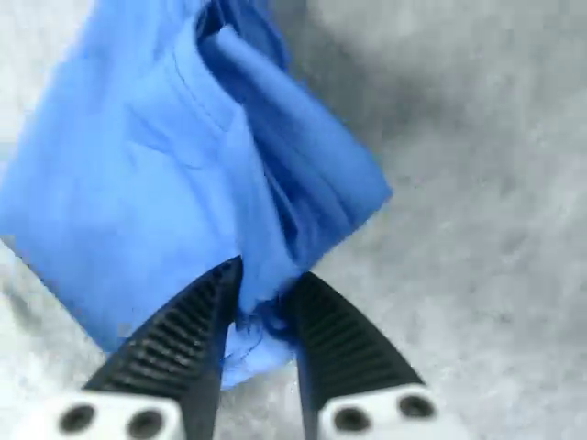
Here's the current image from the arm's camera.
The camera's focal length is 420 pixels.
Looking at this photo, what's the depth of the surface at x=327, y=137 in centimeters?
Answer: I'd say 13.3cm.
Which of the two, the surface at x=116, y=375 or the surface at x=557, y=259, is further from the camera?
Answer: The surface at x=557, y=259 sits farther back.
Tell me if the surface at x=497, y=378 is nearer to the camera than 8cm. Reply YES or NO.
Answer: NO.
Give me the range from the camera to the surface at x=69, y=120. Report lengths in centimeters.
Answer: Close to 19.8cm.
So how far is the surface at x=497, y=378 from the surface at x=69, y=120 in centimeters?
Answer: ~22.0cm
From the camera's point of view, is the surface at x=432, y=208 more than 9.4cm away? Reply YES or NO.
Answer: YES.
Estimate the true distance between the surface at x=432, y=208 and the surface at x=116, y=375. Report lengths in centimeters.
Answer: Approximately 12.4cm.
